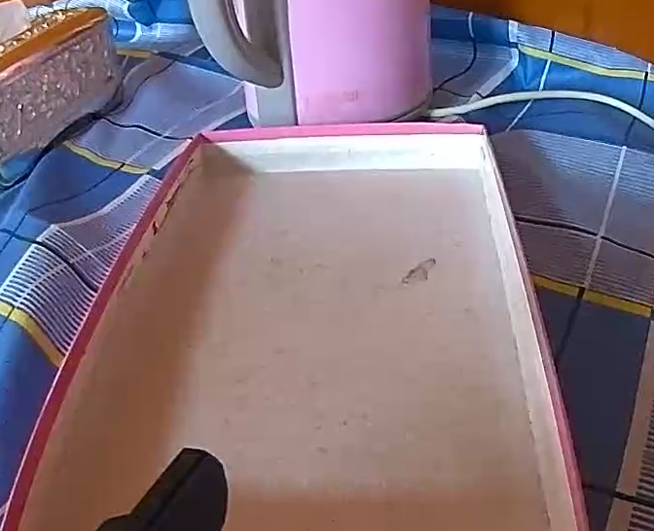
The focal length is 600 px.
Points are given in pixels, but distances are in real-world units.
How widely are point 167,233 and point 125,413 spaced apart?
0.382 feet

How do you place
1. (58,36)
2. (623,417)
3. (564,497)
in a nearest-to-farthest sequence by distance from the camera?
(564,497)
(623,417)
(58,36)

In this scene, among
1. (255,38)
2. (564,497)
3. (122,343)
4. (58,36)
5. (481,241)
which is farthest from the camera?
(58,36)

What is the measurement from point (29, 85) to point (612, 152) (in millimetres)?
447

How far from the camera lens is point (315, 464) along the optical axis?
212mm

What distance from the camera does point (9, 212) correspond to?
392 millimetres

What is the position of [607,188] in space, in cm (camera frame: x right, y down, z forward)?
(17.4, -5.0, 34.3)

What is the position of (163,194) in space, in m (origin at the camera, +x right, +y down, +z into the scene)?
(-0.094, -0.040, 0.329)

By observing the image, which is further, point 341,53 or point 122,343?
point 341,53

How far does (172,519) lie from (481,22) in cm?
50.6

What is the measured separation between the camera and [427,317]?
0.267 meters

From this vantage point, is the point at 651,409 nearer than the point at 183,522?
No

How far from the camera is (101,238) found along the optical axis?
1.152 ft

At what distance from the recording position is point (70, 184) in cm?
41.8

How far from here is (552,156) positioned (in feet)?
1.225

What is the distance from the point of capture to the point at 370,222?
328mm

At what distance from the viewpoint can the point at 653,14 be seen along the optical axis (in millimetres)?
435

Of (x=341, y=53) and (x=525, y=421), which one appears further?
(x=341, y=53)

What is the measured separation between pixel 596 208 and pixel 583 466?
180 millimetres

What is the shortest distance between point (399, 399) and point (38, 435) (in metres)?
0.142

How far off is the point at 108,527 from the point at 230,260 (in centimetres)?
23.2

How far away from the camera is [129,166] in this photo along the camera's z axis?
43.2 cm

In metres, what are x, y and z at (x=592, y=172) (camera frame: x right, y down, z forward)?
(0.171, -0.062, 0.359)
